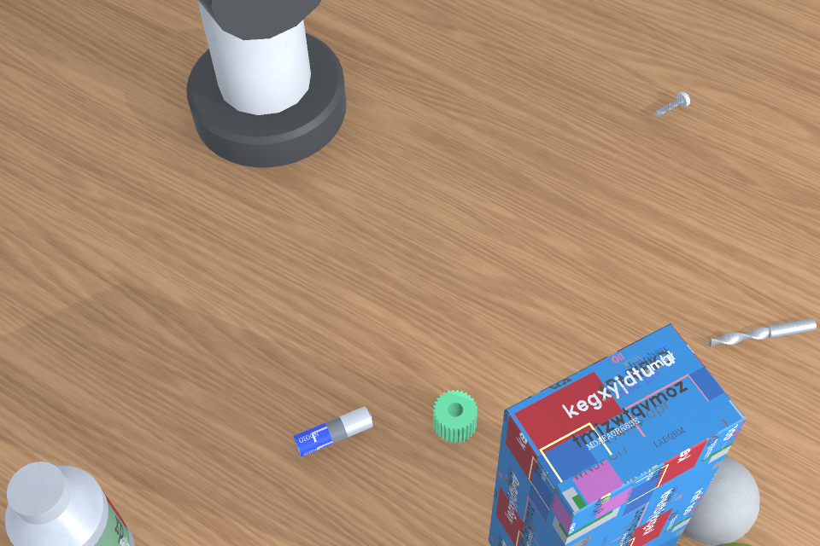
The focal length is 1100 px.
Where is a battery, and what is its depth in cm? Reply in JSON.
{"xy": [333, 431], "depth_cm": 69.5}
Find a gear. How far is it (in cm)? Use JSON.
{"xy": [451, 409], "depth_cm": 70.5}
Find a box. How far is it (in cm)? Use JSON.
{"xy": [613, 450], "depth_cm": 50.0}
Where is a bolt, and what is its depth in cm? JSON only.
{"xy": [679, 101], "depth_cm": 84.5}
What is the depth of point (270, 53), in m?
0.760
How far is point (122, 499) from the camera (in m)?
0.688
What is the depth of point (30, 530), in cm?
58.3
